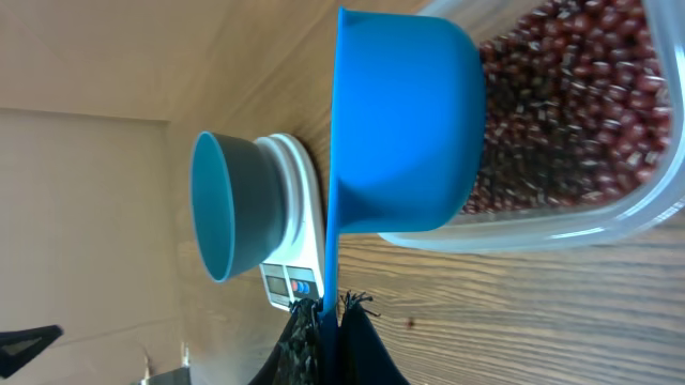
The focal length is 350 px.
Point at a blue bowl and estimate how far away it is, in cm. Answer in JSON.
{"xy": [237, 197], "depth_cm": 32.1}
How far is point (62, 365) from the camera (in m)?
0.90
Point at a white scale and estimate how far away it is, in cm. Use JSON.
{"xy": [291, 267], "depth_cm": 41.2}
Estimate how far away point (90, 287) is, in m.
0.95
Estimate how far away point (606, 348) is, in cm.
17.9
